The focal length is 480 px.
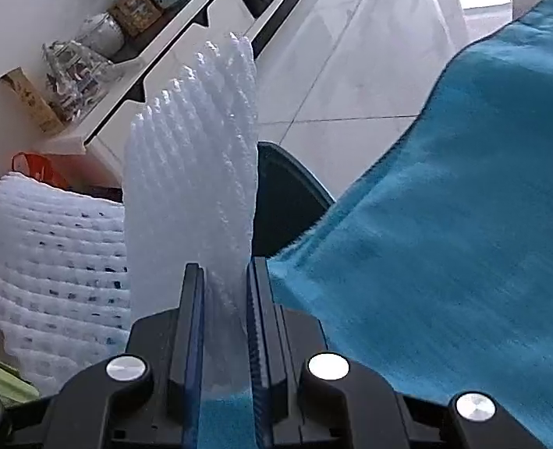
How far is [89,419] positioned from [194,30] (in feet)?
6.358

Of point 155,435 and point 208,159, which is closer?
point 155,435

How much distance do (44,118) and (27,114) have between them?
0.092 meters

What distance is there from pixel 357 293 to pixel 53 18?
6.590 ft

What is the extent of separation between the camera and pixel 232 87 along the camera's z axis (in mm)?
145

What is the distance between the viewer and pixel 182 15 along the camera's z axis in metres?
1.752

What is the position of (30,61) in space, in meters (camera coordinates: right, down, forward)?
(-0.994, -0.646, 1.669)

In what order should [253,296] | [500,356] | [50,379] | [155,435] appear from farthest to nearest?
[50,379] > [500,356] > [253,296] > [155,435]

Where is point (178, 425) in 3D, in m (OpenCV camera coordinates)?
(-0.016, 0.035, 0.075)

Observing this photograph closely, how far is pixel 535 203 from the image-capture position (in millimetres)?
167

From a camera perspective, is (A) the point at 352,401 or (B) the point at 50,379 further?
(B) the point at 50,379

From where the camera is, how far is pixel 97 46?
1.746 meters

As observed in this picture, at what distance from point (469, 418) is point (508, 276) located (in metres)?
0.100

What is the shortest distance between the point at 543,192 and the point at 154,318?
0.150 metres

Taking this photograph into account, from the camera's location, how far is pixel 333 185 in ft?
4.476

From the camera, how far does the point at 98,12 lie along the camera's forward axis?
1.869 m

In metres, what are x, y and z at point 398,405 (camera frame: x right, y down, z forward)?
(0.022, 0.032, 0.078)

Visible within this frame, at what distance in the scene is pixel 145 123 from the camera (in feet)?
0.539

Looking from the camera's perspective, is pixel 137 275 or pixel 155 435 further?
pixel 137 275

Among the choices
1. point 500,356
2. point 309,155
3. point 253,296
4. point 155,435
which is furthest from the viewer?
point 309,155

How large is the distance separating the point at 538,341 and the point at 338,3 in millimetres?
2236

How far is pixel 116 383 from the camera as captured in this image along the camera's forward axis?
0.257 feet

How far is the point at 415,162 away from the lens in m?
0.212
